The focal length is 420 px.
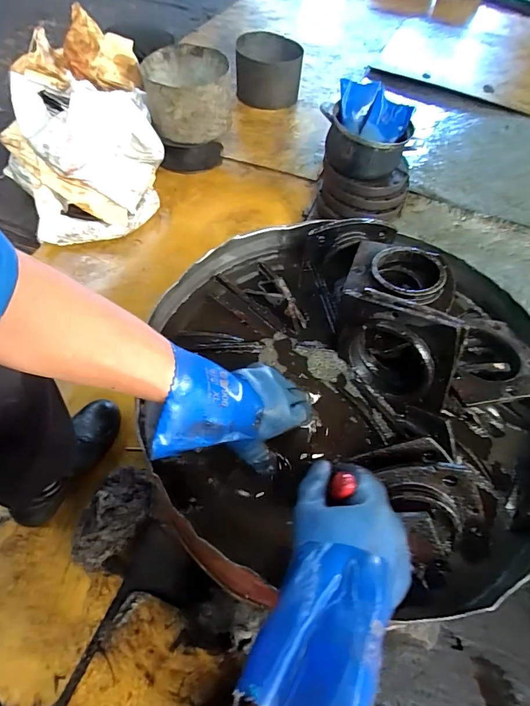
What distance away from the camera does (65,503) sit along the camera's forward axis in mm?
851

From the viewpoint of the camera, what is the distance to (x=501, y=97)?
6.129 ft

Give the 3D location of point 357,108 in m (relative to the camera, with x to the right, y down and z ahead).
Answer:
(0.262, -0.694, 1.187)

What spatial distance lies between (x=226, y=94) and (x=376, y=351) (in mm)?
1146

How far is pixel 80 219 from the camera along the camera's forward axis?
4.214ft

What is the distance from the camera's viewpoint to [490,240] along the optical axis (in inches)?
51.35

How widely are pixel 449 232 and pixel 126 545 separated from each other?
1273 millimetres

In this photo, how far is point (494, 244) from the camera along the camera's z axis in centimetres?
129.7

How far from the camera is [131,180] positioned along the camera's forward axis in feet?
4.328

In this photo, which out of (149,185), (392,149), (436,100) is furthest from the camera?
(436,100)

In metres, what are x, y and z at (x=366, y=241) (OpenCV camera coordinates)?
(0.164, -0.179, 0.677)

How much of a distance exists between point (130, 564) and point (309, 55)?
2.388 m

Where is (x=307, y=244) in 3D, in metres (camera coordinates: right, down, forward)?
(0.077, -0.197, 0.763)

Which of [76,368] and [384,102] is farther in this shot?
[384,102]

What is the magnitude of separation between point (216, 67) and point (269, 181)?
1.373 ft

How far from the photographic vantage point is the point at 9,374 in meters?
0.572

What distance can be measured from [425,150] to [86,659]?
176.5cm

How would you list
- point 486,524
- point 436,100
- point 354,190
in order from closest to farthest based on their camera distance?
1. point 486,524
2. point 354,190
3. point 436,100

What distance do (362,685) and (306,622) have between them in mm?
45

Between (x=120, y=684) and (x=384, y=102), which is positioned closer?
(x=120, y=684)

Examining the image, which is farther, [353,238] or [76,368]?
[353,238]

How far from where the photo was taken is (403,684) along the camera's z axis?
67.5cm

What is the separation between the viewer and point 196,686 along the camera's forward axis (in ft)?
2.283
